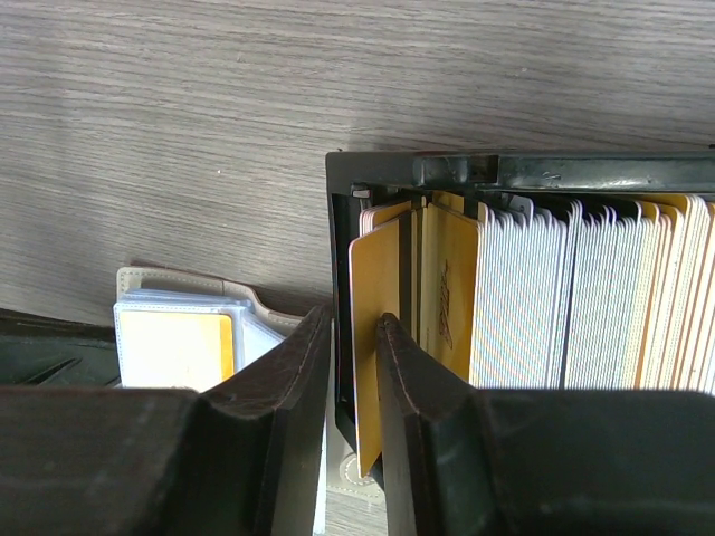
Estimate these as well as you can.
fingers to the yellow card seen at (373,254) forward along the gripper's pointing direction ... 6 mm
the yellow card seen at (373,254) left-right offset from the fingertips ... 7 mm right
